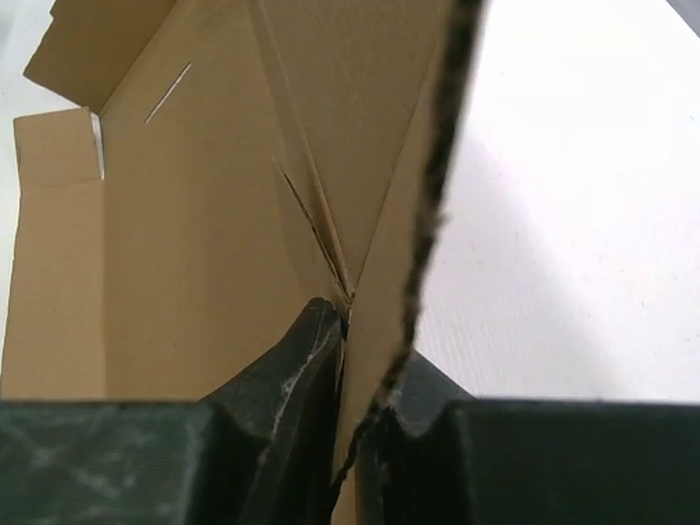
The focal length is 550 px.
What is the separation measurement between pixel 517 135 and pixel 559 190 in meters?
0.064

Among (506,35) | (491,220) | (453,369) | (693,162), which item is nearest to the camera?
(453,369)

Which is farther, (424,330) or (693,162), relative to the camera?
(693,162)

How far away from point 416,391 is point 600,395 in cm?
29.1

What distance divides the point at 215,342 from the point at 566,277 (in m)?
0.245

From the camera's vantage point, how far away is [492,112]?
0.464m

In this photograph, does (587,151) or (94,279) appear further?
(587,151)

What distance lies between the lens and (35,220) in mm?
379

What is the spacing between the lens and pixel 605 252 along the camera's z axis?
0.389 metres

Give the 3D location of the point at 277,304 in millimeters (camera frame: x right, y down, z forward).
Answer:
(-29, 17, 224)

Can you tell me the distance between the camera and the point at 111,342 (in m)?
0.328

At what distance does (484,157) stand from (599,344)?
0.170 meters

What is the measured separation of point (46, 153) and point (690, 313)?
473 millimetres

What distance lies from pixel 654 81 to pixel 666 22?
10.8 cm

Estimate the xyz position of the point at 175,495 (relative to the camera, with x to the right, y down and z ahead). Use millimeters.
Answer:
(-10, 13, 30)

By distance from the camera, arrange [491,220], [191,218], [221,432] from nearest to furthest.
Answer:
1. [221,432]
2. [191,218]
3. [491,220]

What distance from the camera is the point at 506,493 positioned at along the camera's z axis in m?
0.030

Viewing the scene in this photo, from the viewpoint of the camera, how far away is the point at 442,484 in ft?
0.100

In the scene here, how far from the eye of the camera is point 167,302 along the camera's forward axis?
0.976ft

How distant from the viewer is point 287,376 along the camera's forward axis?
0.091 meters

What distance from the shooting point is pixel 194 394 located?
0.880 ft

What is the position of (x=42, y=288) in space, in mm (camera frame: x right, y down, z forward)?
(-198, 17, 350)

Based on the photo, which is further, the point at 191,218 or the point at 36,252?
the point at 36,252
